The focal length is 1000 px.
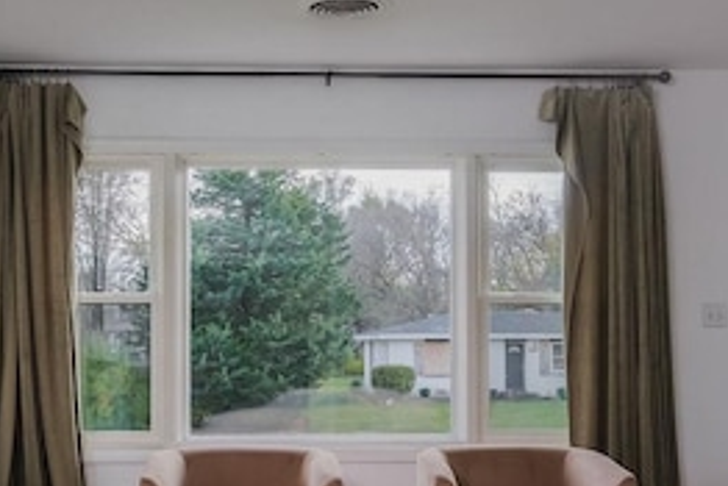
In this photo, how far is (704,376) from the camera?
459cm

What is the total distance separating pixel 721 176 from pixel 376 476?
6.88ft

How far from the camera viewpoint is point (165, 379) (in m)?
4.44

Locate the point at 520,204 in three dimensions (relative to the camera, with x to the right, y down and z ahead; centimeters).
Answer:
(73, -17, 474)

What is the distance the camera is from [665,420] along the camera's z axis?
14.6 ft

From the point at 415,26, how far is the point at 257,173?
1.10 metres

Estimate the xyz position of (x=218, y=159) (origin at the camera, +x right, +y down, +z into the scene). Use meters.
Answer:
(-0.68, -0.37, 4.62)

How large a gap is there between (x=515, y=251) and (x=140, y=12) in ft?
6.58

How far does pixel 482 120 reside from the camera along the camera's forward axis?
4670 millimetres

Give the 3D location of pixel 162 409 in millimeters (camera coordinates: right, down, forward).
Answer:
(-915, 758, 4420)

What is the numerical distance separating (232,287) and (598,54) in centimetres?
192

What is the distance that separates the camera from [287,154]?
4.64m

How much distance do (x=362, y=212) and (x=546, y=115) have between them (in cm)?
93

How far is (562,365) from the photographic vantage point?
4625mm

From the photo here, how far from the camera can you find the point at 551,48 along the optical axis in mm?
4360

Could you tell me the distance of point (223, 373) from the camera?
15.0 ft

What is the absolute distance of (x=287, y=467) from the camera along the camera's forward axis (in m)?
3.98

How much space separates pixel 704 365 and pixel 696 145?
3.31 feet
